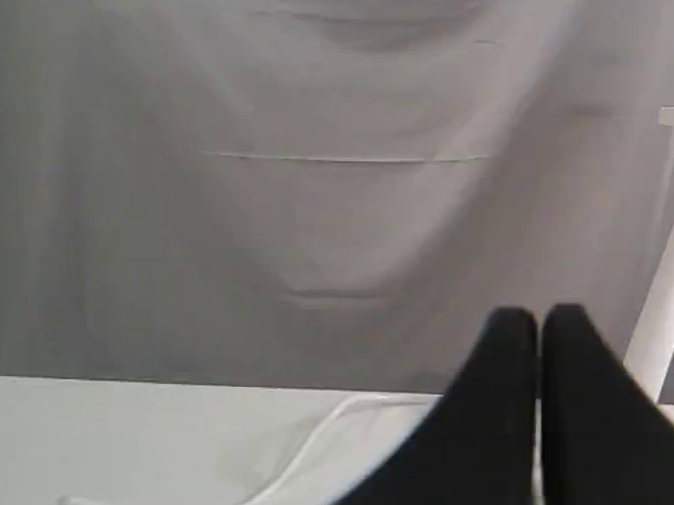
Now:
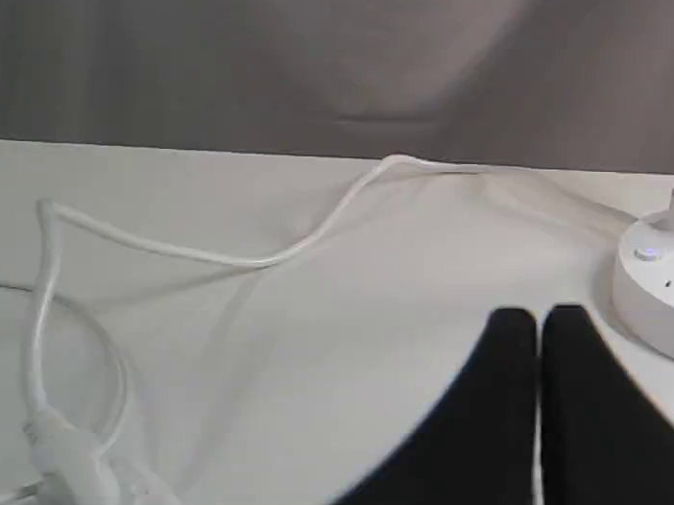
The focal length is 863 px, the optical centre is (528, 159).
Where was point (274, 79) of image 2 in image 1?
[231, 257]
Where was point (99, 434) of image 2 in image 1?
out of view
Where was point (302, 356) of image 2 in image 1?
out of view
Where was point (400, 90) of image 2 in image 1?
[353, 269]
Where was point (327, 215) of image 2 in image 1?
[289, 456]
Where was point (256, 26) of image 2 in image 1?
[218, 209]
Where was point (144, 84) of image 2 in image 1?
[105, 262]
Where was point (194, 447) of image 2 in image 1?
out of view
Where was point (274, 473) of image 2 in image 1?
out of view
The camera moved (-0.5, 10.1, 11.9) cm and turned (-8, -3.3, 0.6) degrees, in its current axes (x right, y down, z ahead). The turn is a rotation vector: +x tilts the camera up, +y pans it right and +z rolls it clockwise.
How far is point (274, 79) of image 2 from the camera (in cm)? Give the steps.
In image 1: (231, 257)
Lens distortion: small
Corrected for the turn = (231, 257) rotated by (8, 3.3, -0.6) degrees = (288, 138)
Shift in y = 138 − 79 = 59 px
Pixels from centre = 138 − 159 = -21 px
Depth = (focal length × move down − pixels from centre × move ahead) ÷ shift = (863 × 10.1 − (-21) × 11.9) ÷ 59 = (8716.3 − (-249.9)) ÷ 59 = 8966.2 ÷ 59 = 152.0 cm
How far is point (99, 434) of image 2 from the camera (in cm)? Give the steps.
In image 1: out of view, so can't triangulate
Depth by eye ≈ 41.1 cm
